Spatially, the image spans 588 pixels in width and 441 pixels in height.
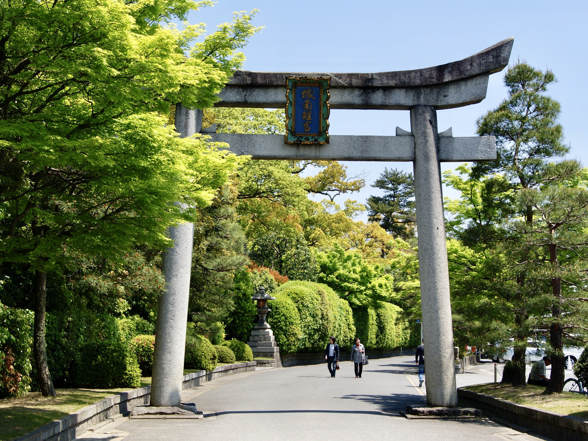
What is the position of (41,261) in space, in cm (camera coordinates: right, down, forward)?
(-406, 67, 855)

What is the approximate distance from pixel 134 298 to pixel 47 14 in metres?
13.7

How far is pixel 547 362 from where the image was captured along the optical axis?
44.2 ft

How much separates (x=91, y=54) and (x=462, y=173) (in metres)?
17.2

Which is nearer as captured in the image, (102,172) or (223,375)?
(102,172)

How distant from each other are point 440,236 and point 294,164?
91.2 ft

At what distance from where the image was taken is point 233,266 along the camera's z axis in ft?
62.9

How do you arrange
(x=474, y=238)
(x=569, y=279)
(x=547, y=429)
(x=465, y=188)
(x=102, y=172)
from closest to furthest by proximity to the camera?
1. (x=102, y=172)
2. (x=547, y=429)
3. (x=569, y=279)
4. (x=474, y=238)
5. (x=465, y=188)

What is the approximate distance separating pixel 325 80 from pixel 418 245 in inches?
172

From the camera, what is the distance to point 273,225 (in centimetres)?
2656

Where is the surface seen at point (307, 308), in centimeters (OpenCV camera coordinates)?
(82, 516, 3106)

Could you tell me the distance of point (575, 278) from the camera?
11.6m

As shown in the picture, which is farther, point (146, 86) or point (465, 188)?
point (465, 188)

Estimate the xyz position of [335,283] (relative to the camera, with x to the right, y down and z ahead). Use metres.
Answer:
(3.04, 4.64, 39.04)

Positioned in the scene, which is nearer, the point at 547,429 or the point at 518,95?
the point at 547,429

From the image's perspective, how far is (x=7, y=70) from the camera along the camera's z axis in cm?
722

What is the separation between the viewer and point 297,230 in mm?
33907

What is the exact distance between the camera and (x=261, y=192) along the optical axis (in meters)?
25.0

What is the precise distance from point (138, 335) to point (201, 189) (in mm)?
9115

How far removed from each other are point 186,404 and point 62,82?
7124 millimetres

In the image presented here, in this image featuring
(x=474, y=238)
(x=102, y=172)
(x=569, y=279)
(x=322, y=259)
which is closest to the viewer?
(x=102, y=172)

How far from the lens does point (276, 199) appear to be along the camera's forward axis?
25.7 meters

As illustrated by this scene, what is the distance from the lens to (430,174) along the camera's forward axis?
40.3 ft
